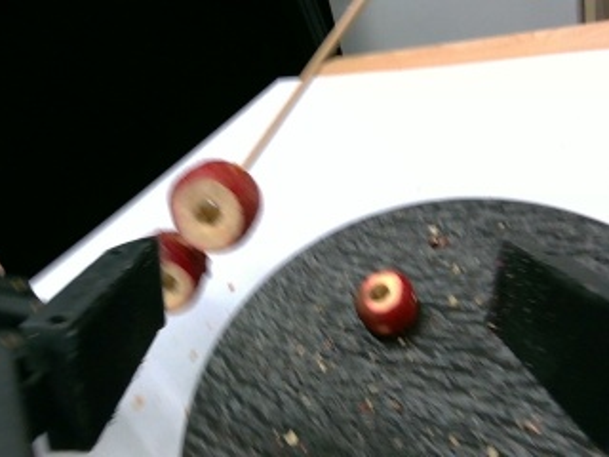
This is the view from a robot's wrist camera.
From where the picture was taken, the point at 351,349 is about 200 mm away.
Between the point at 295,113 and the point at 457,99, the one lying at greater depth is the point at 295,113.
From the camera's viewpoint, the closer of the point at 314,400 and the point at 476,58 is the point at 314,400.
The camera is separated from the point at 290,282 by 238 mm.
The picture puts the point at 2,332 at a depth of 182 mm.
